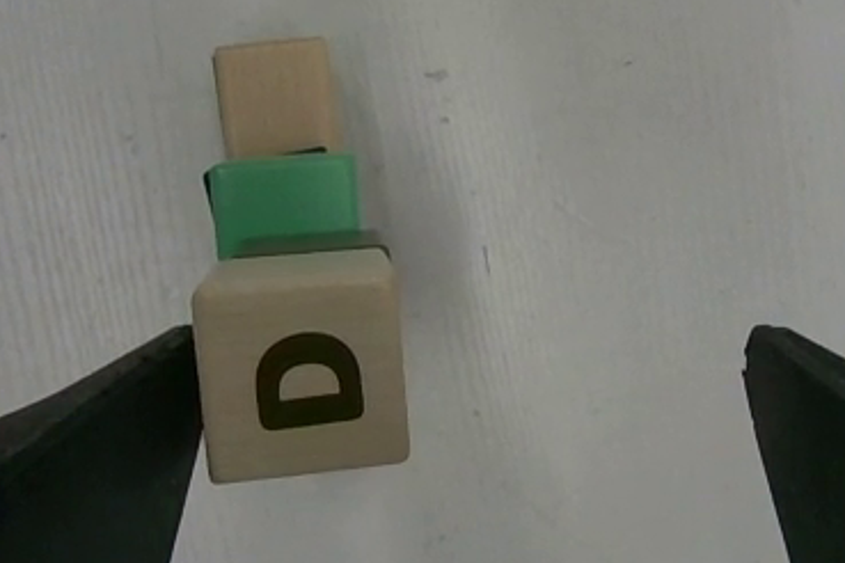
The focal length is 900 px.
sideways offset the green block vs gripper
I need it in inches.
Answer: 1.6 inches left.
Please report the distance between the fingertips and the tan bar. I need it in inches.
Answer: 4.6 inches.
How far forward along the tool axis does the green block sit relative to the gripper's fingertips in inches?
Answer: 1.6 inches.
